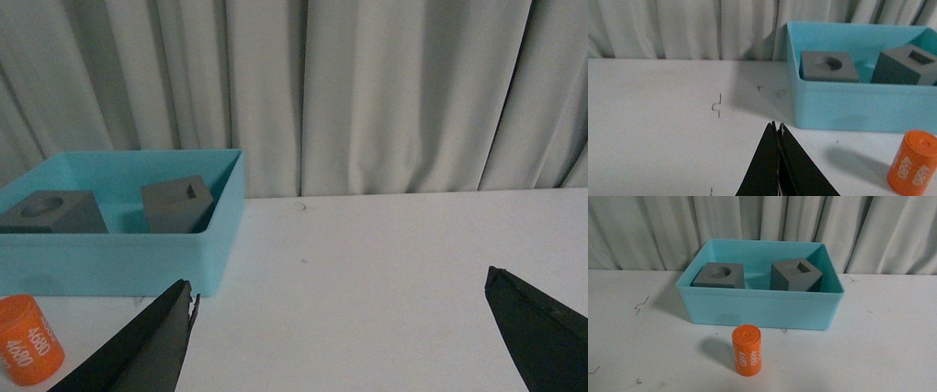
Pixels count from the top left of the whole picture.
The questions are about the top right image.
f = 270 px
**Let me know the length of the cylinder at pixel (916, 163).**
Roughly 9.2 cm at its longest.

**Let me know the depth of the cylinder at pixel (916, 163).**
Looks like 32.4 cm.

